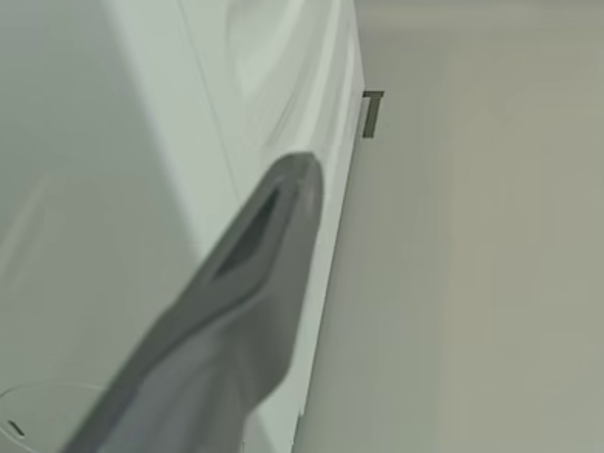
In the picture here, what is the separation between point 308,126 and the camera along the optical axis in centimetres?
55.5

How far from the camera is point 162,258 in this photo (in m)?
0.37

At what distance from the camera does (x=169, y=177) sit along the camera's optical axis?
0.34 meters

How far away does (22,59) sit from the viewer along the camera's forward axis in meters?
0.30

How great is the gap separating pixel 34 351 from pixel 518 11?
0.71 metres

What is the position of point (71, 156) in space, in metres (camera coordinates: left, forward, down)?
(0.092, 0.330, -0.030)

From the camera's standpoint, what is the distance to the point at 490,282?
63.8cm

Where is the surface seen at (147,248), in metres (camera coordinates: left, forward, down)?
(0.068, 0.370, 0.009)

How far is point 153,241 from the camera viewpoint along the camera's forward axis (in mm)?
366

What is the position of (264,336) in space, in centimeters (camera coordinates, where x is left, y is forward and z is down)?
(0.4, 8.8, 1.2)

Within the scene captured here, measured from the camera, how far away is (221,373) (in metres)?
0.08

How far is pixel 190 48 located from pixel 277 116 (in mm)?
141

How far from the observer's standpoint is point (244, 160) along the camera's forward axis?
42.0cm

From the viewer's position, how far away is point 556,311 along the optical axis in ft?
1.99

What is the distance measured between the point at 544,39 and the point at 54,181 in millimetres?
687

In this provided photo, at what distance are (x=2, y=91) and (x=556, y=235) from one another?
0.49m

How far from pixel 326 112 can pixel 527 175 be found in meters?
0.23
